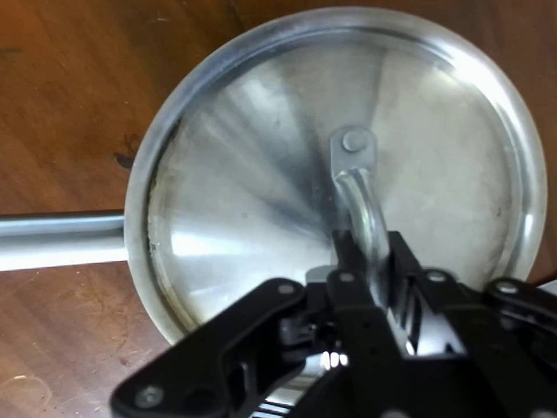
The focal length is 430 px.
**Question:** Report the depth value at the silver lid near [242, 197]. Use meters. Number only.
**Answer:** 0.180

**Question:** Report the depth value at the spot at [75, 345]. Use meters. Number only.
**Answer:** 0.300

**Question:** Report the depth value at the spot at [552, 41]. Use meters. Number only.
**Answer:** 0.270

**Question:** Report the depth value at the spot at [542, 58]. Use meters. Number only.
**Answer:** 0.273

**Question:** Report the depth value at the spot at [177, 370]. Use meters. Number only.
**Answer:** 0.090

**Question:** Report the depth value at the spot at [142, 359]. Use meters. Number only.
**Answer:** 0.313

